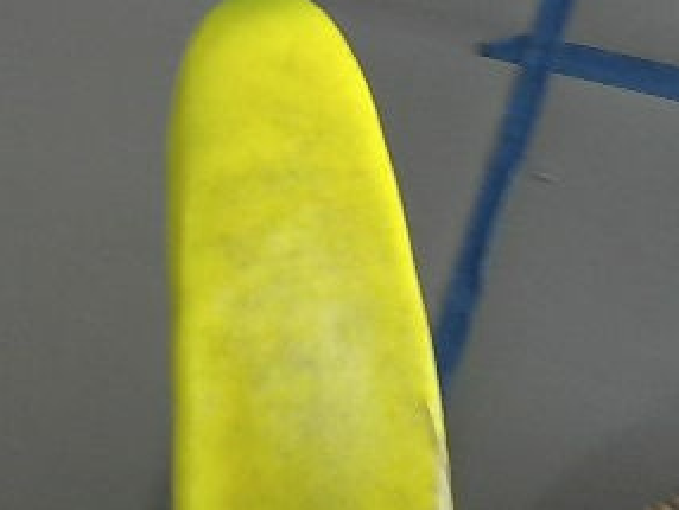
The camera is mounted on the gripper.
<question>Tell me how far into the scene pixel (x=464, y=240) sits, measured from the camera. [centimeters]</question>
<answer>Around 33.9cm</answer>
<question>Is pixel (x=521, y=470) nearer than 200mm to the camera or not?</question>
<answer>No</answer>
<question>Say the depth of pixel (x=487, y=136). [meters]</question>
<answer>Around 0.343m</answer>
